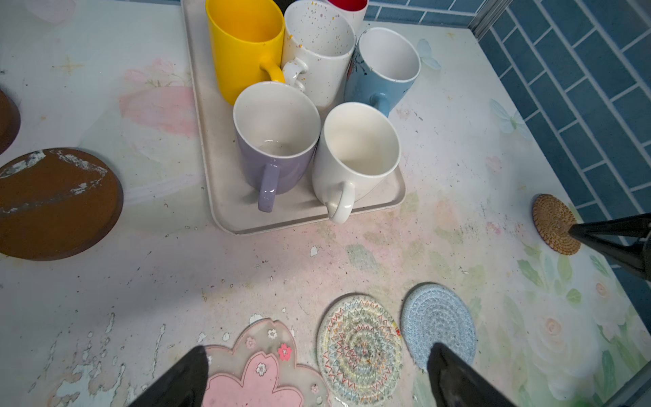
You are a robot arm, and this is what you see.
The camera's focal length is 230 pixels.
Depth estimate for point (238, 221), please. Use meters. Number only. 0.272
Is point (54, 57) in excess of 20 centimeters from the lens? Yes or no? Yes.
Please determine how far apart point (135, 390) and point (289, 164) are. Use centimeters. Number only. 23.7
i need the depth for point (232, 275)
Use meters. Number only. 0.255
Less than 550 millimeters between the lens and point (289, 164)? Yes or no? Yes.
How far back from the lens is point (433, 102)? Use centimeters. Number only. 43.8
